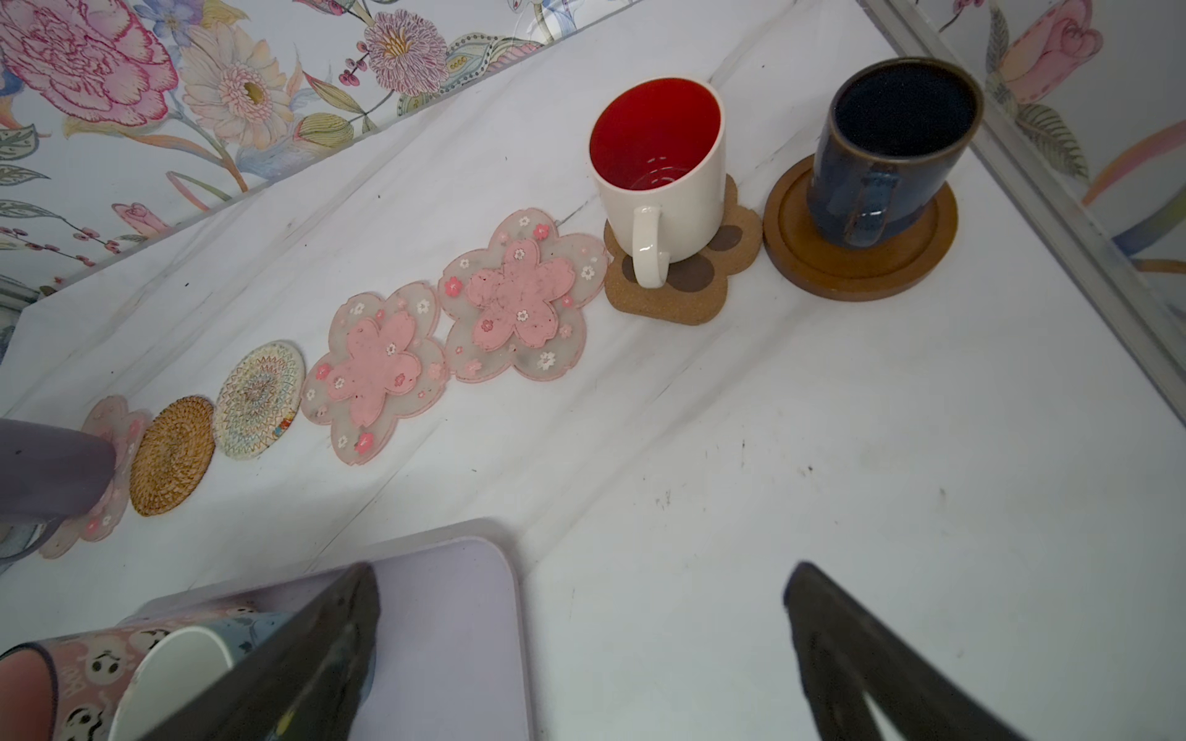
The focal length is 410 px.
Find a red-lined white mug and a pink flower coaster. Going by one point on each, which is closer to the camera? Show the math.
Red-lined white mug: at (656, 140), depth ≈ 29.1 cm
Pink flower coaster: at (516, 289), depth ≈ 34.8 cm
Depths: 29.1 < 34.8
Answer: red-lined white mug
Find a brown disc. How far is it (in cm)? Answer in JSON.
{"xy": [175, 451], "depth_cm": 40.6}
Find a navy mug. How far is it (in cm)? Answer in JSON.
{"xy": [908, 109], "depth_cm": 22.4}
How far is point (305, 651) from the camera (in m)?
0.071
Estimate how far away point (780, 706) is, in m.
0.211
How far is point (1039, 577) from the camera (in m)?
0.198
